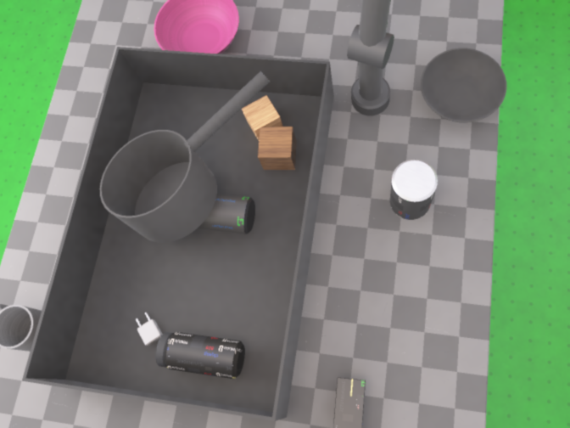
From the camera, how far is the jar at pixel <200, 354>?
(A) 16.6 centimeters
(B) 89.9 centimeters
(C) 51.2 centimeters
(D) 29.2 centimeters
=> B
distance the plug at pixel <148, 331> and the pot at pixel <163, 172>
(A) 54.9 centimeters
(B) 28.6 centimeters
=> B
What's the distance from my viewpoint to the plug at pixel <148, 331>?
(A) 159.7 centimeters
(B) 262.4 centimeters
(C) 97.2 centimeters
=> C
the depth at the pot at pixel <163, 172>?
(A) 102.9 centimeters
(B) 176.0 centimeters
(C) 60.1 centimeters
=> A
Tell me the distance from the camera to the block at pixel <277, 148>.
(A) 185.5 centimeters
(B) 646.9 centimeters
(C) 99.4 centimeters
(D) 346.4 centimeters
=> C
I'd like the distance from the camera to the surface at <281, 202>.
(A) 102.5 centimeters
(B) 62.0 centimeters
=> A
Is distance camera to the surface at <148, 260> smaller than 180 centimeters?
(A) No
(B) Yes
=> B
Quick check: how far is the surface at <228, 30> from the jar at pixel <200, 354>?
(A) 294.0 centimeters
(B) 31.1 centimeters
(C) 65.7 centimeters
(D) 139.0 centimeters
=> C
